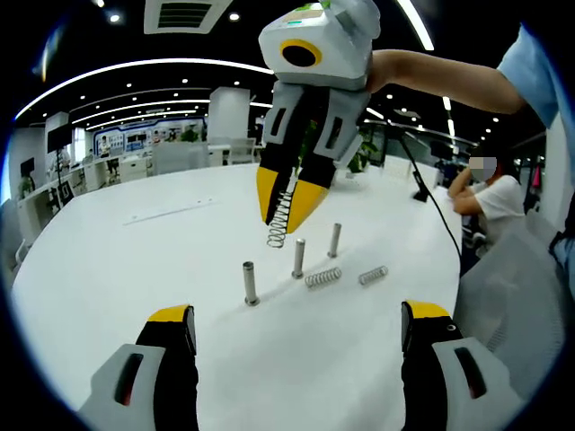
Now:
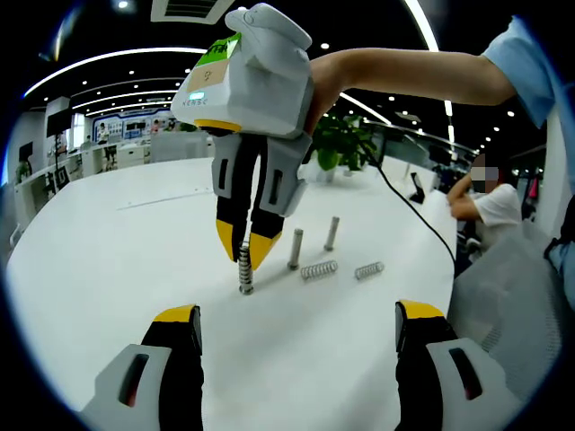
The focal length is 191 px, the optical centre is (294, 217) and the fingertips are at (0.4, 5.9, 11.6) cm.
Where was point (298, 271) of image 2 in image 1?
[302, 280]
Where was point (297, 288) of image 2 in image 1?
[302, 297]
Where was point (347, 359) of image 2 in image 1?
[352, 365]
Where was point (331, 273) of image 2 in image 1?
[335, 280]
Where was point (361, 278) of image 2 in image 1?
[365, 283]
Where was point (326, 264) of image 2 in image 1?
[330, 271]
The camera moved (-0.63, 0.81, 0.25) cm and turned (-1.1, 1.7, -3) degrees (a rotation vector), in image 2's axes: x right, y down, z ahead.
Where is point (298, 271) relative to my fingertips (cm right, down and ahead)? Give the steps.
Same point in image 1: (302, 280)
Lens distortion: small
Corrected for the turn = (302, 280) rotated by (1.1, -1.7, 3) degrees = (293, 276)
Disparity in x = 293 - 298 = -5 px, too small to triangulate
Depth: about 25.9 cm
Right of the camera: about 0.5 cm
Down from the camera: about 7.6 cm
Offset = (right, down, depth) - fingertips = (0.5, 7.6, 25.9) - (0.4, 5.9, 11.6) = (0.1, 1.7, 14.3) cm
Between the fingers? no
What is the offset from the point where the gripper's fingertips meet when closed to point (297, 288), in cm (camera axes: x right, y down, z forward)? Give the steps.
Same point in image 1: (302, 297)
Lens distortion: small
Corrected for the turn = (302, 297) rotated by (1.1, -1.7, 3) degrees = (292, 293)
Disparity in x = 292 - 297 = -5 px, too small to triangulate
Depth: about 22.8 cm
Right of the camera: about 0.4 cm
Down from the camera: about 8.9 cm
Offset = (right, down, depth) - fingertips = (0.4, 8.9, 22.8) - (0.4, 5.9, 11.6) = (0.0, 3.0, 11.2) cm
Between the fingers? no
